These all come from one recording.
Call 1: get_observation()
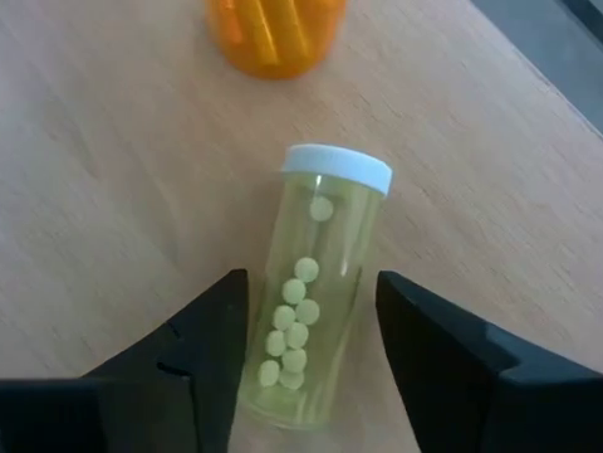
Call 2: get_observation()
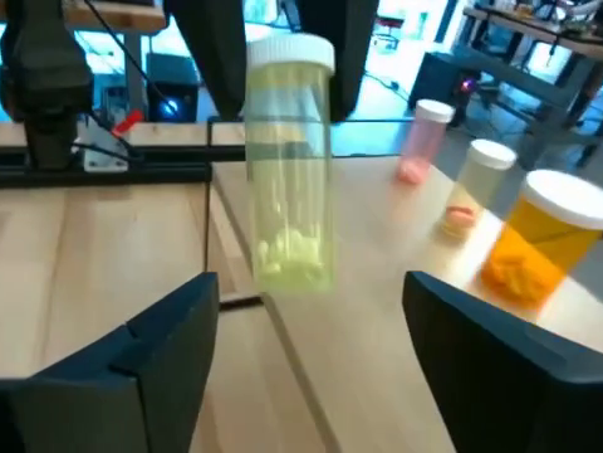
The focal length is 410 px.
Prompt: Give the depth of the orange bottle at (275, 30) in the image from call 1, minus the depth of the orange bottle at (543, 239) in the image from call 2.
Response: -4.5 in

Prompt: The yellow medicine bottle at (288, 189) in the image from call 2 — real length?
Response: 2.3 in

